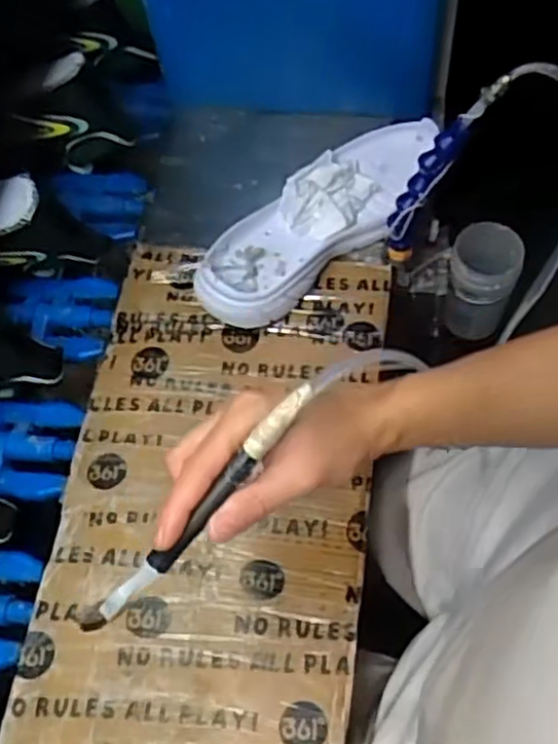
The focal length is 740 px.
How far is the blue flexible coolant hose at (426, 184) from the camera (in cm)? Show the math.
Edge pixels: (460, 116), (389, 255)
Physical size: about 13.8 cm
Size in pixels = sqrt((460 - 389)^2 + (255 - 116)^2) = 156 px
Distance = focal length * physical size / size in pixels = 740 * 13.8 / 156 = 65.5 cm
